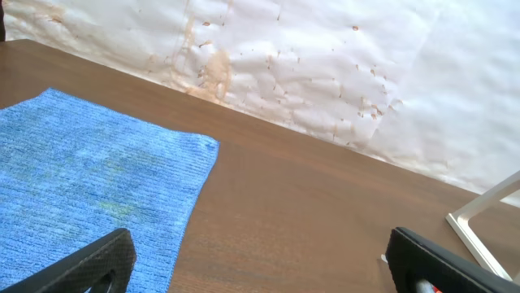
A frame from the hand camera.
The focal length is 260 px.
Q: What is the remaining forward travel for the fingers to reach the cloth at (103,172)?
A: It's 19.2 centimeters.
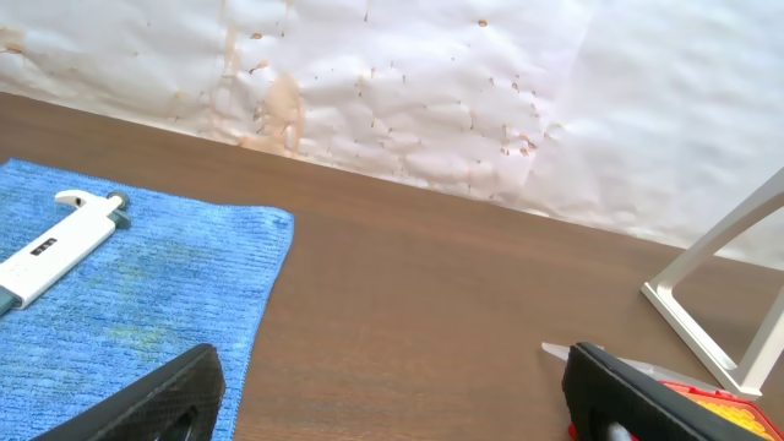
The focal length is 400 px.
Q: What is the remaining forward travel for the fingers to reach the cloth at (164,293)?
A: It's 17.3 centimeters.
